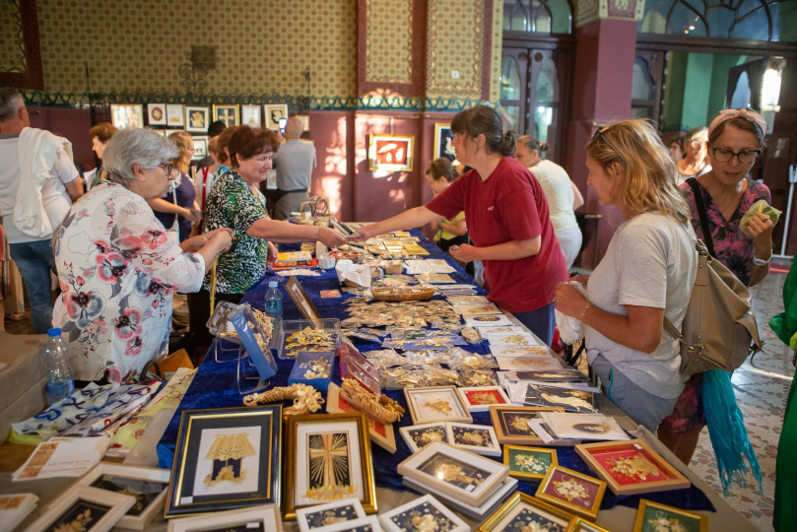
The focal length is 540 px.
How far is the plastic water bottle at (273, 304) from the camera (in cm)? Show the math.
Opposite edges: (272, 280), (274, 323)
True span ≈ 21.7 cm
Apparent span = sqrt((274 - 272)^2 + (323 - 280)^2) = 43 px
Depth = focal length * true span / apparent span = 540 * 21.7 / 43 = 272.5 cm
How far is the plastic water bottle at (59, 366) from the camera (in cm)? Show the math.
Opposite edges: (58, 327), (58, 401)
True span ≈ 26.8 cm
Apparent span = 401 - 327 = 74 px
Depth = focal length * true span / apparent span = 540 * 26.8 / 74 = 195.6 cm
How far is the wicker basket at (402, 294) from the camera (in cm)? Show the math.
Opposite edges: (371, 295), (434, 292)
True span ≈ 34.9 cm
Apparent span = sqrt((434 - 371)^2 + (295 - 292)^2) = 63 px
Depth = focal length * true span / apparent span = 540 * 34.9 / 63 = 299.1 cm
